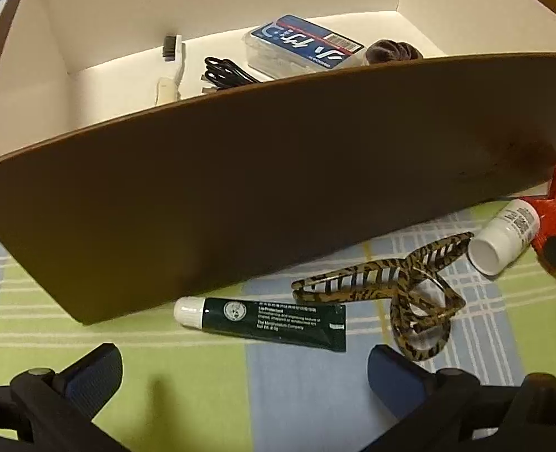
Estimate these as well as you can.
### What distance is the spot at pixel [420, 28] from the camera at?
358 millimeters

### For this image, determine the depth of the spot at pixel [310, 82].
119 millimeters

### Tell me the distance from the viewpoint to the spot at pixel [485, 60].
135 millimeters

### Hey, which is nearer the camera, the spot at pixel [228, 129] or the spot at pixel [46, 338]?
the spot at pixel [228, 129]

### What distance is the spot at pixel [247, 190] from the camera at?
151 millimeters

